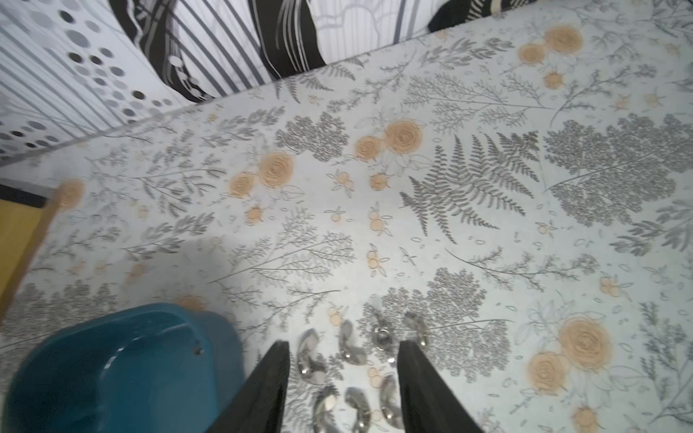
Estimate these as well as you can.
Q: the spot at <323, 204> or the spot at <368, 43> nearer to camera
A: the spot at <323, 204>
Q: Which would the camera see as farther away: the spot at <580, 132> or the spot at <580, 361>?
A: the spot at <580, 132>
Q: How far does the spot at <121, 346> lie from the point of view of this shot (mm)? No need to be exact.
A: ~235 millimeters
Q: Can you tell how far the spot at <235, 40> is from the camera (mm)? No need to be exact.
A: ~271 millimeters
